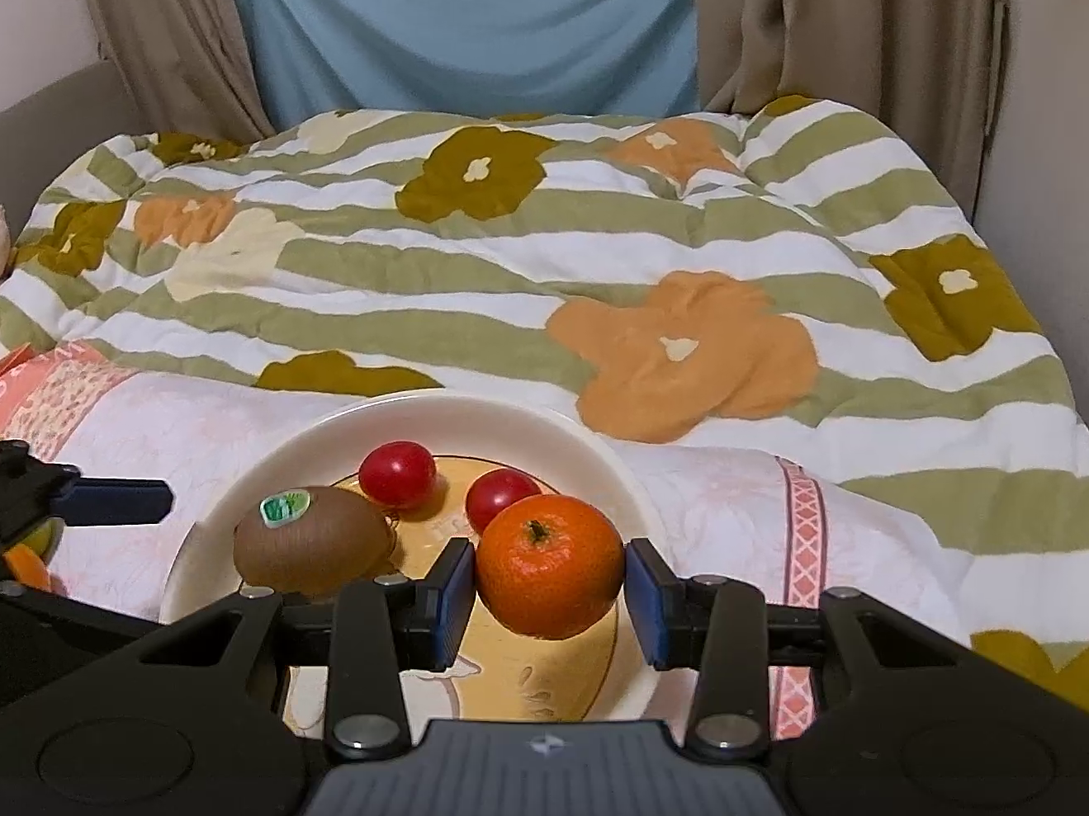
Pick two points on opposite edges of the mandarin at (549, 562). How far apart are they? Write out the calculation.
Actual size ≈ 3.3 cm
Edges: (546, 640), (552, 494)
Size in the image = √((552 - 546)² + (640 - 494)²) = 146 px
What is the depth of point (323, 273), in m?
0.782
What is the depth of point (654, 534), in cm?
21.4
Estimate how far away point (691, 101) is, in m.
1.259
